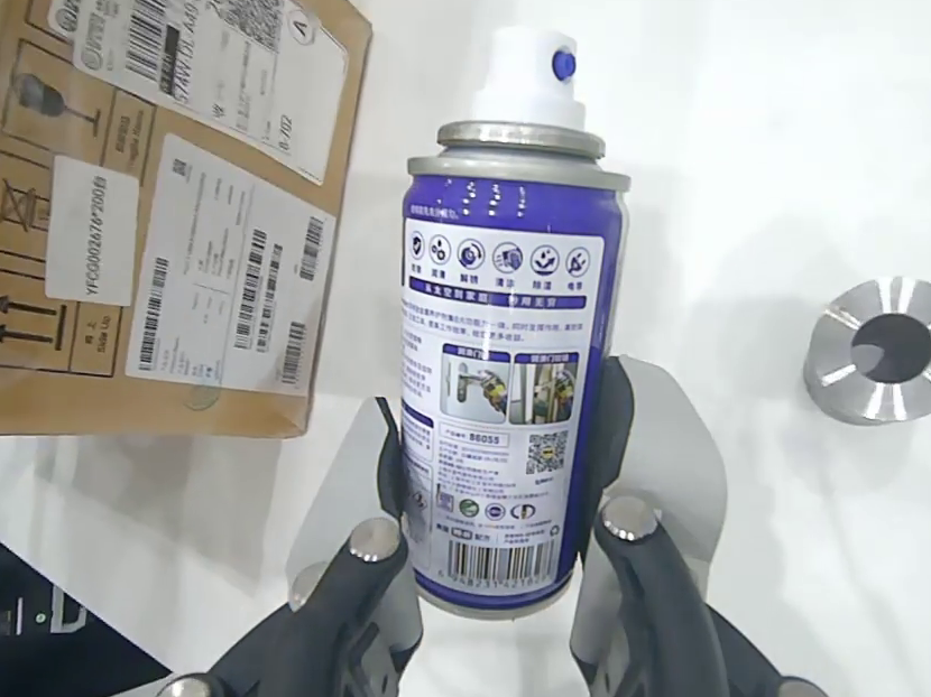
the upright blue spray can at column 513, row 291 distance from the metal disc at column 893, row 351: 111mm
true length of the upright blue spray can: 110mm
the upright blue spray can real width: 38mm
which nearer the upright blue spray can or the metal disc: the upright blue spray can
